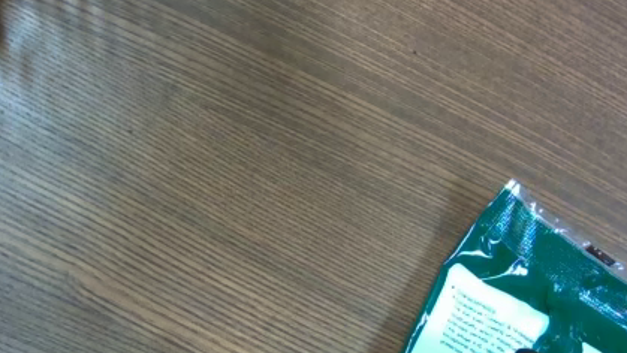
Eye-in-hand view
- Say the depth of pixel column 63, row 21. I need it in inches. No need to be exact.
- I'd say 8 in.
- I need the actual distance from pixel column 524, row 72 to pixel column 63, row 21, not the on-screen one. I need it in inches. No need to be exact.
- About 9 in apart.
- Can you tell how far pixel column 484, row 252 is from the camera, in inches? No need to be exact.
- Pixel column 484, row 252 sits about 9 in away.
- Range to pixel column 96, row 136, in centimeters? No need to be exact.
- Somewhere near 20 cm.
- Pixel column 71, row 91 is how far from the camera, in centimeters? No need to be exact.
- Roughly 20 cm from the viewpoint.
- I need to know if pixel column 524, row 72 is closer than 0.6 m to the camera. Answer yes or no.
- Yes.
